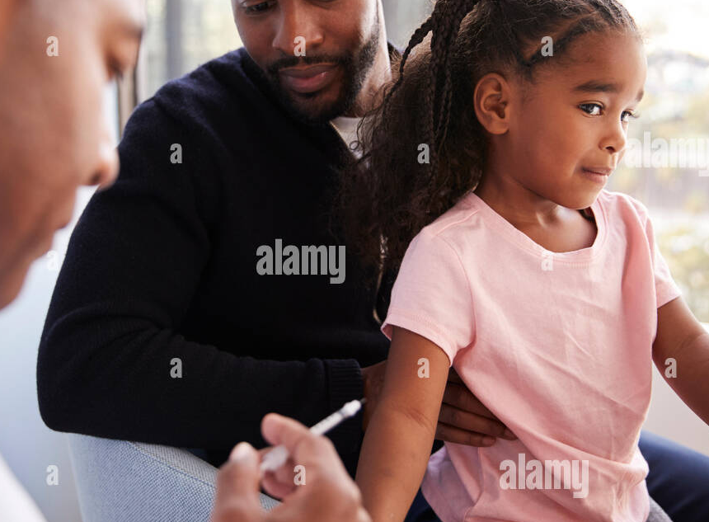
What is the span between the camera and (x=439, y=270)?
0.93 m

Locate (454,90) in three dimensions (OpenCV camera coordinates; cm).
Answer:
(12, -20, 102)

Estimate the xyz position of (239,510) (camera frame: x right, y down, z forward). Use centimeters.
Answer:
(-7, 15, 49)

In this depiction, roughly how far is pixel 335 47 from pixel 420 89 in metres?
0.21

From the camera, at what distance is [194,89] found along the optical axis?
122 centimetres

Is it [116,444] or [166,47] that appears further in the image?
[166,47]

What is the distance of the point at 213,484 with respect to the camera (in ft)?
3.07

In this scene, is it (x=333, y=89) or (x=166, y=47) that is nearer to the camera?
(x=333, y=89)

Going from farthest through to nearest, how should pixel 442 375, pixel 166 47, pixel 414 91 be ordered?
pixel 166 47 > pixel 414 91 > pixel 442 375

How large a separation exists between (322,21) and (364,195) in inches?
10.6

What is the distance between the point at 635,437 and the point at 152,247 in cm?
62

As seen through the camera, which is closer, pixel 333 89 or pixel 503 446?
pixel 503 446

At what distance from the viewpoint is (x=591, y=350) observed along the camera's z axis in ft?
3.23

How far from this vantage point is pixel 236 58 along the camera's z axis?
4.19 feet

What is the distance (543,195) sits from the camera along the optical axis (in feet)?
3.22

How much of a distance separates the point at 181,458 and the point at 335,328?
1.00 ft

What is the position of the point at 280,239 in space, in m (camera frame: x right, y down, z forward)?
(-0.10, -0.03, 1.16)

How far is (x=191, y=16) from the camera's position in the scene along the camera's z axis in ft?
7.26

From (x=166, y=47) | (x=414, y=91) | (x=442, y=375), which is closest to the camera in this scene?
(x=442, y=375)

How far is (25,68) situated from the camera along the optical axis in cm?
47

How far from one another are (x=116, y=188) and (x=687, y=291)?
147 cm

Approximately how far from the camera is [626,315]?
3.38 feet

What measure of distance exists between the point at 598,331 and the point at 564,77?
29 centimetres
